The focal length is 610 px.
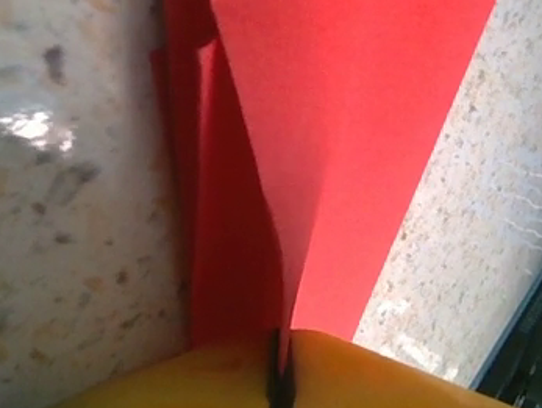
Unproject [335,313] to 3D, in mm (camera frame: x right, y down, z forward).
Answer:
(13, 22, 127)

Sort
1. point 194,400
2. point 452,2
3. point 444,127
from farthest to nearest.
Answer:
point 444,127, point 452,2, point 194,400

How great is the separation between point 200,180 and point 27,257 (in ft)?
0.070

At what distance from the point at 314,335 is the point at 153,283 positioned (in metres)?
0.025

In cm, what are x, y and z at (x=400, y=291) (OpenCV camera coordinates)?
(3.4, 2.2, 16.2)

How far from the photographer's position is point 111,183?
6.3 cm

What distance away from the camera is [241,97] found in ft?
0.236

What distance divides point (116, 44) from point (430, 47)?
7.5 cm

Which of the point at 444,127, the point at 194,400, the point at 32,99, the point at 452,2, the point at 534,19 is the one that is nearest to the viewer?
the point at 32,99

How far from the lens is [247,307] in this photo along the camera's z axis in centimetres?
9.0

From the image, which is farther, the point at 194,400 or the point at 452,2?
the point at 452,2

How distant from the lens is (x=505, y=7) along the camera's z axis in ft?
0.472

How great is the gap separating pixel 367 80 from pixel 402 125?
0.022m

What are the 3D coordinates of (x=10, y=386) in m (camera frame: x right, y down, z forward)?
(-0.026, 0.018, 0.063)

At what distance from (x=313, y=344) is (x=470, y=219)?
127 mm

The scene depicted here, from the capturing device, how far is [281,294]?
91 millimetres

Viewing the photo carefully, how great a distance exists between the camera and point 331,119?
0.092 m

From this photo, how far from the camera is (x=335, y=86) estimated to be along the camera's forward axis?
8.9cm

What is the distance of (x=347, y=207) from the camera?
0.112m

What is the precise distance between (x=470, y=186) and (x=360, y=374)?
119 millimetres

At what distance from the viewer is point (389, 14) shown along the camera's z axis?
0.313 feet

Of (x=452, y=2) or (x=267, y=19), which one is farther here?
(x=452, y=2)

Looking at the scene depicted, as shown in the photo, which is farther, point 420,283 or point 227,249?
point 420,283
